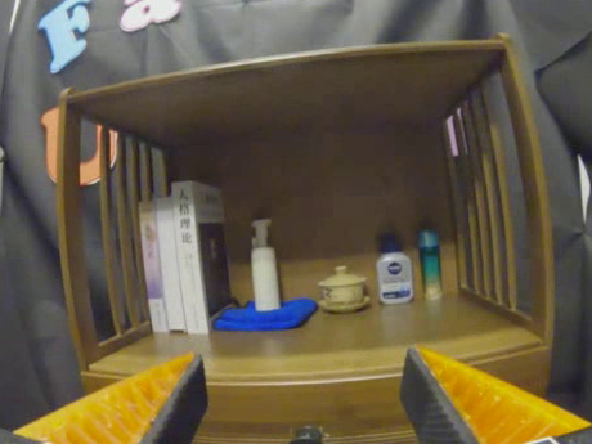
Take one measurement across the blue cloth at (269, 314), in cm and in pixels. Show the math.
Physical size ~ 15.5 cm
Edges: (216, 318), (312, 312)
Size in pixels = sqrt((312 - 216)**2 + (318 - 312)**2) = 96 px
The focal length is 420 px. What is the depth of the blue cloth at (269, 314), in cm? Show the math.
Distance = focal length * physical size / size in pixels = 420 * 15.5 / 96 = 67.8 cm
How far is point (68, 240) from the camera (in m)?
0.44
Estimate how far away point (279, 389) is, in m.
0.39
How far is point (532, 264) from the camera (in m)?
0.40
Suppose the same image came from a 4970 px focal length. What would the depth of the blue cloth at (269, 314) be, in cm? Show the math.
Distance = focal length * physical size / size in pixels = 4970 * 15.5 / 96 = 802.4 cm
